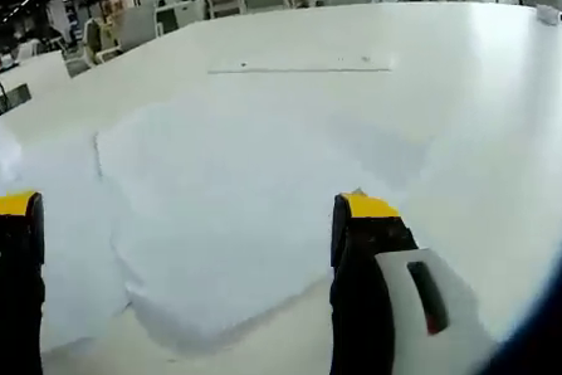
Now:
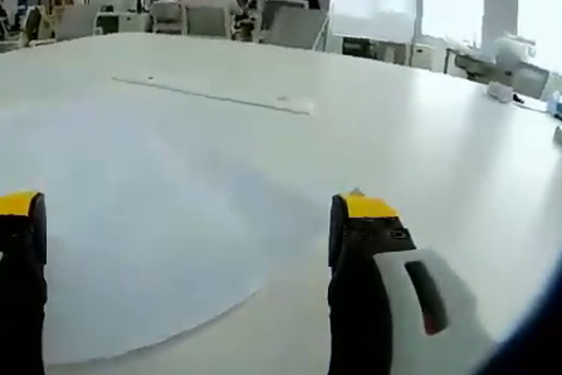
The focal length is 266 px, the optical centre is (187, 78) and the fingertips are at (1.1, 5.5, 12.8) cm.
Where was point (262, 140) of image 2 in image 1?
[358, 100]
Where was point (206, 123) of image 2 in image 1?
[308, 96]
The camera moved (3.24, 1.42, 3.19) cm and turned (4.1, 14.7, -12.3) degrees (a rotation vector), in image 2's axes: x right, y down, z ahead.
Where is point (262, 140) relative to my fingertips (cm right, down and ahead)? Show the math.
Same point in image 1: (358, 100)
Lens distortion: too large to triangulate
Depth by eye ≈ 23.3 cm
Right of the camera ≈ 6.8 cm
Down from the camera ≈ 5.7 cm
From the fingertips = (right, down, depth) - fingertips = (6.8, 5.7, 23.3) - (1.1, 5.5, 12.8) = (5.7, 0.2, 10.5) cm
Between the fingers? no
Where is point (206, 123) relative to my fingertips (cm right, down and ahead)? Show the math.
Same point in image 1: (308, 96)
Lens distortion: too large to triangulate
Depth by eye ≈ 26.3 cm
Right of the camera = (x - centre x) · depth / focal length = (206 - 187) · 26.3 / 266 = 1.9 cm
Down from the camera = (y - centre y) · depth / focal length = (123 - 78) · 26.3 / 266 = 4.4 cm
From the fingertips = (right, down, depth) - fingertips = (1.9, 4.4, 26.3) - (1.1, 5.5, 12.8) = (0.8, -1.1, 13.5) cm
Between the fingers? no
